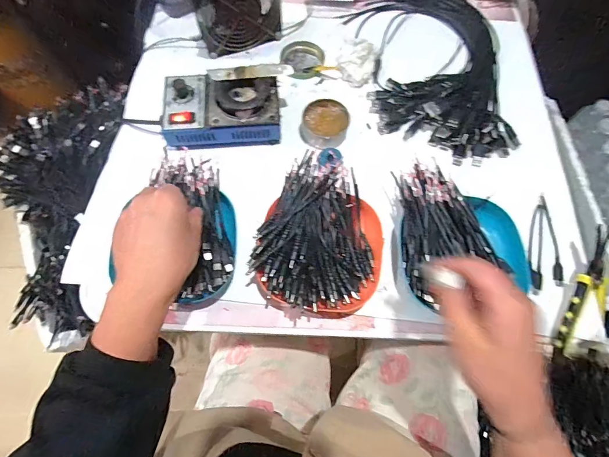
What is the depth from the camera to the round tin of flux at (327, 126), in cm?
48.6
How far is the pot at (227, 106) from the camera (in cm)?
46.5
